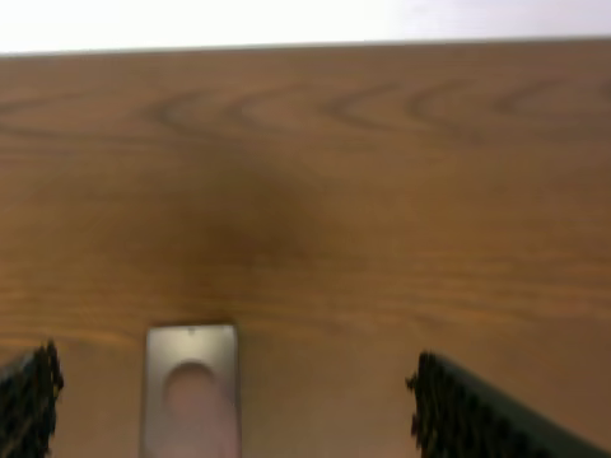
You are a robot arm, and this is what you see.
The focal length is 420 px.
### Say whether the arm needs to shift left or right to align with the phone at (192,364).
left

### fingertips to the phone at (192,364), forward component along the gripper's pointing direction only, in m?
0.194 m

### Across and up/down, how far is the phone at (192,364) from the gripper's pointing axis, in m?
0.044 m to the left, 0.186 m down

